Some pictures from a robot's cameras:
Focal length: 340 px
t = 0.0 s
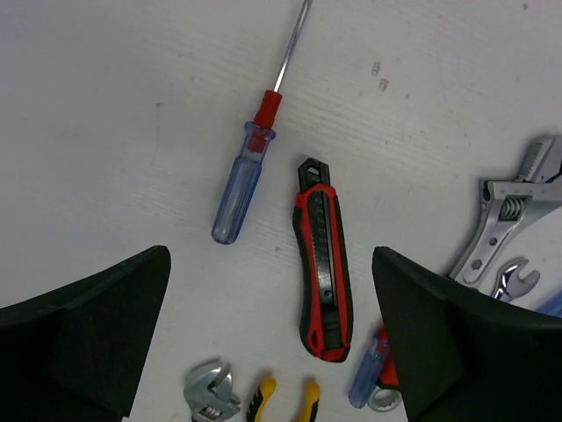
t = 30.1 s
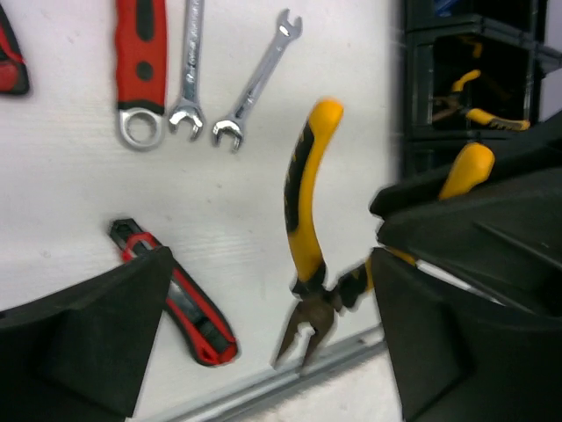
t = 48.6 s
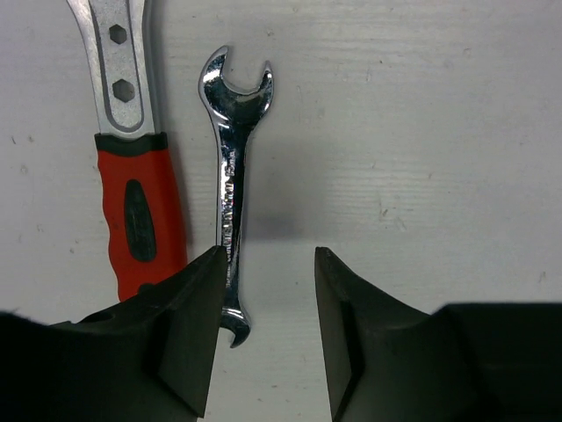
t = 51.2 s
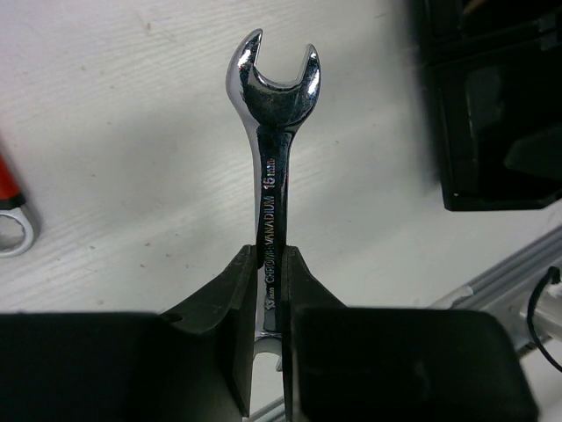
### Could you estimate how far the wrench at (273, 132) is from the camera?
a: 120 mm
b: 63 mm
a

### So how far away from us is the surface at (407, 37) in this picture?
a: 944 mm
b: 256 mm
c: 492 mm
b

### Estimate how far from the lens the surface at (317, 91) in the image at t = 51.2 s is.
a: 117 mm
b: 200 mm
a

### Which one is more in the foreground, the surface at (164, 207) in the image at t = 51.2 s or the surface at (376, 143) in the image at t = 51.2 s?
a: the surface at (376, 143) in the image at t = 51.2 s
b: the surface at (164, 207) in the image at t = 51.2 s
b

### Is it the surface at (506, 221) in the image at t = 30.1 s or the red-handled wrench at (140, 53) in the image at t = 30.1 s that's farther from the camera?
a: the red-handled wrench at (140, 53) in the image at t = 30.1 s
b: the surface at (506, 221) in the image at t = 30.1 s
a

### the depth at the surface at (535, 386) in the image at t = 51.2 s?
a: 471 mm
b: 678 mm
a

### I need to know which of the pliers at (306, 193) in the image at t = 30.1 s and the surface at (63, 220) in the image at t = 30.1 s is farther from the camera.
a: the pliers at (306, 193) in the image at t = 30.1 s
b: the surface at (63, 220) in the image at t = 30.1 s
b

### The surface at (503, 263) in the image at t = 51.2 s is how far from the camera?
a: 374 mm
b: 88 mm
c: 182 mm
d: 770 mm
a

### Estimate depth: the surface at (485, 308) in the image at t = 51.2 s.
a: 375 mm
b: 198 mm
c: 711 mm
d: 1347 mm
a

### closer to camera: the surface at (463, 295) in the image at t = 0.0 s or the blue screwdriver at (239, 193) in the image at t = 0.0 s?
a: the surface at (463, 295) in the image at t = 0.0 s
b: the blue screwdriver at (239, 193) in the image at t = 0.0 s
a

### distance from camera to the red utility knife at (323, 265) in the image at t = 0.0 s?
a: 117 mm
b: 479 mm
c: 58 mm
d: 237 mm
d

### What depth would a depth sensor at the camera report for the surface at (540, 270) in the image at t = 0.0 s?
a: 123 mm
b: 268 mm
b

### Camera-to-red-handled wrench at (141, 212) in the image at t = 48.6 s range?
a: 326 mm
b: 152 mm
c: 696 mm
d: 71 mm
b

